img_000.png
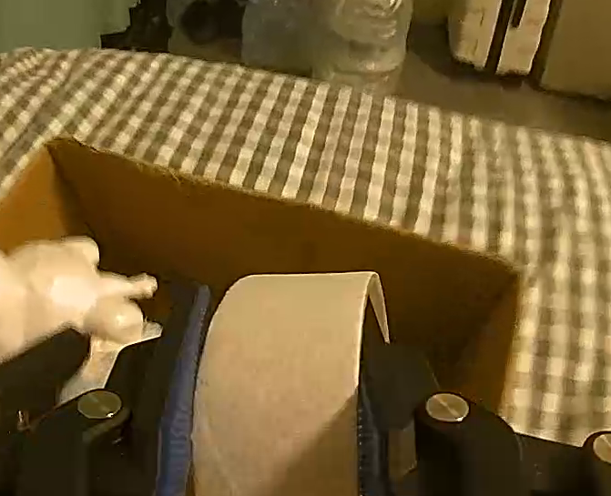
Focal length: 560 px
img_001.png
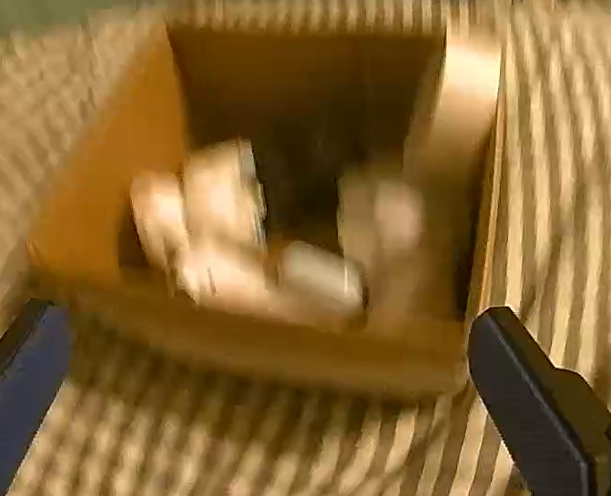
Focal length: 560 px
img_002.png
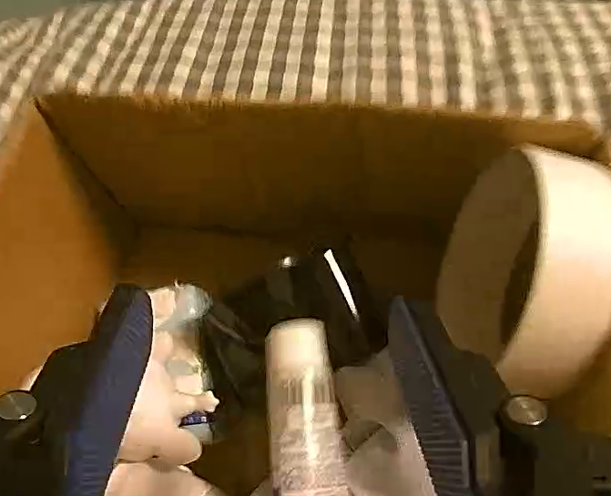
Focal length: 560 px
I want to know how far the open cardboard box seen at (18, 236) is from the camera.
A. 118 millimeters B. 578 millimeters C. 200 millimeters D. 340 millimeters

C.

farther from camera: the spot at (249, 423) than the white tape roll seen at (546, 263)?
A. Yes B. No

A.

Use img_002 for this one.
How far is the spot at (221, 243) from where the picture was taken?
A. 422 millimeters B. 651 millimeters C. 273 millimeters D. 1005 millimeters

C.

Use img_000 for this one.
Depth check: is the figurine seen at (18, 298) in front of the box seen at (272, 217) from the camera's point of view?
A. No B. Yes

B.

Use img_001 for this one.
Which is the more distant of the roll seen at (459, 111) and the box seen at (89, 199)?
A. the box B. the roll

A.

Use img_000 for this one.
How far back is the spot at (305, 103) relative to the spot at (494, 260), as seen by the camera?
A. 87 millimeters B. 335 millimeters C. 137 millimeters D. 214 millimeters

D.

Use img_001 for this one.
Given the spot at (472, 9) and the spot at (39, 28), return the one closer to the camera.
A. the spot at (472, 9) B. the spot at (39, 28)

A.

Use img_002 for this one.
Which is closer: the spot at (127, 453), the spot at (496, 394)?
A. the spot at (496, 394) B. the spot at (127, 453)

A.

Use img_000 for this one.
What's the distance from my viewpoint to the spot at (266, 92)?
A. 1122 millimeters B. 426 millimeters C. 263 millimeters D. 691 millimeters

B.

